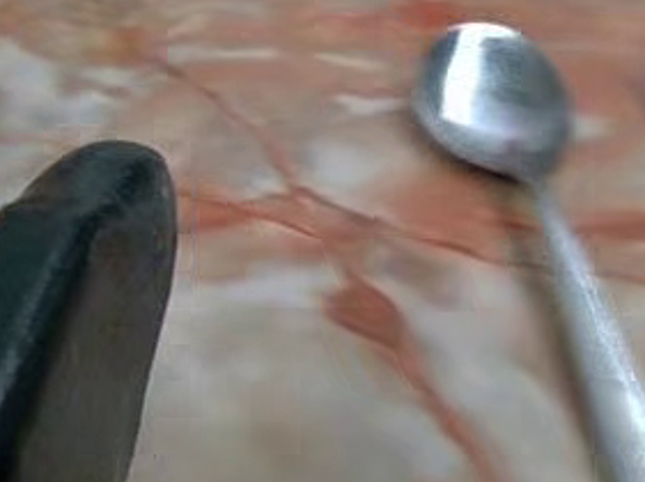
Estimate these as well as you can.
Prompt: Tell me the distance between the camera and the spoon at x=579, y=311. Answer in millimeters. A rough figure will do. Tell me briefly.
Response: Around 175mm.

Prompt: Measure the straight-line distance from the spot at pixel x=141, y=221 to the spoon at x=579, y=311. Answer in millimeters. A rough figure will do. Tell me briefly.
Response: Around 112mm, point to point.

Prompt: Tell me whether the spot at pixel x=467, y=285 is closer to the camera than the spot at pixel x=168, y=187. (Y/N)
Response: N.

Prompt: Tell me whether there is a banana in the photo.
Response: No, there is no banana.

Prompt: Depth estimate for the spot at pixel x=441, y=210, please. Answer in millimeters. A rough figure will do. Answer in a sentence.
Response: That's 205mm.

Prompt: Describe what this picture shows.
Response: A shiny metal spoon lies on a marbled surface with reddish-brown veins, and a dark, rounded gripper finger reaches in from the left.

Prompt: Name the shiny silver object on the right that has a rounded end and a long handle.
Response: A metal spoon

